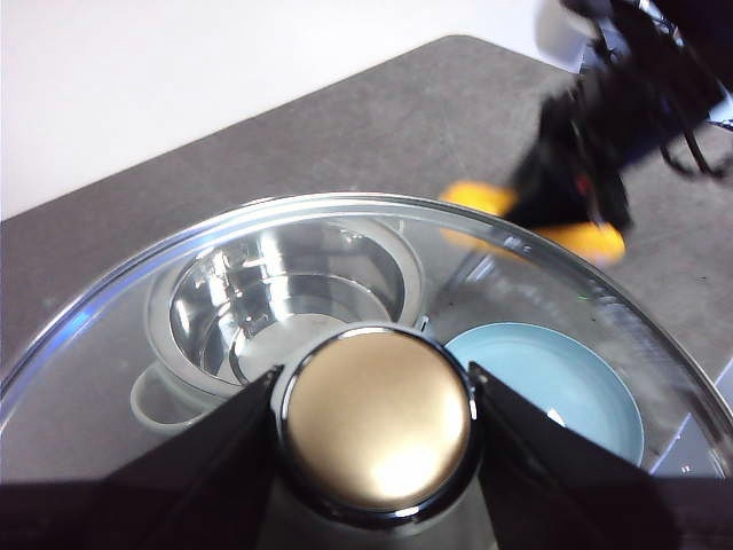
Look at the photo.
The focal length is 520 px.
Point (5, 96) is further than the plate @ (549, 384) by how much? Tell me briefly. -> The depth gap between the plate @ (549, 384) and the farther point (5, 96) is 135mm.
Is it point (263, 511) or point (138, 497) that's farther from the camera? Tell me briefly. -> From the camera's viewpoint, the farther of point (263, 511) and point (138, 497) is point (263, 511).
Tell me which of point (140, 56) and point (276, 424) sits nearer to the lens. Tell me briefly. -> Between point (140, 56) and point (276, 424), the one closer to the camera is point (276, 424).
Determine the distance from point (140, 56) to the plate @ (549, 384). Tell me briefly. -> As the crow flies, point (140, 56) to the plate @ (549, 384) is 695mm.
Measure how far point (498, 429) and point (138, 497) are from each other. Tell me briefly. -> The direct distance between point (498, 429) and point (138, 497) works out to 64mm.
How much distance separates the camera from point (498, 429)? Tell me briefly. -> In this image, the depth of point (498, 429) is roughly 101mm.
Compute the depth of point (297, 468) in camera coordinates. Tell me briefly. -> The depth of point (297, 468) is 95mm.
